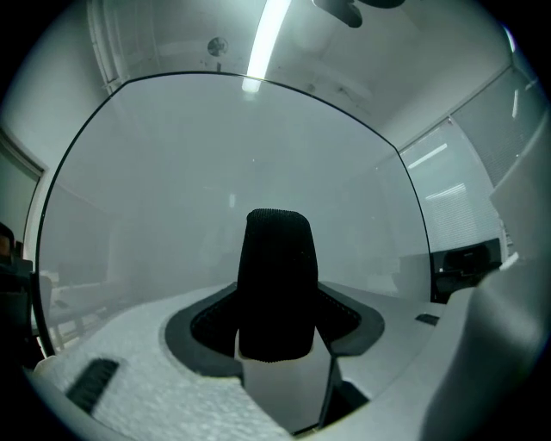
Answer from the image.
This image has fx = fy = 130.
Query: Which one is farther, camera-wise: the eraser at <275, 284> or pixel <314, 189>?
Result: Of the eraser at <275, 284> and pixel <314, 189>, the more remote from the camera is pixel <314, 189>.
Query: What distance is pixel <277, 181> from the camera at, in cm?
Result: The camera sees pixel <277, 181> at a depth of 17.1 centimeters.
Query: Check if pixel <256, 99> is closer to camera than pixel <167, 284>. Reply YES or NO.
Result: NO
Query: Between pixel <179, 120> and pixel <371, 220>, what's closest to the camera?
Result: In this photo, of pixel <179, 120> and pixel <371, 220>, the one closer to the camera is pixel <179, 120>.
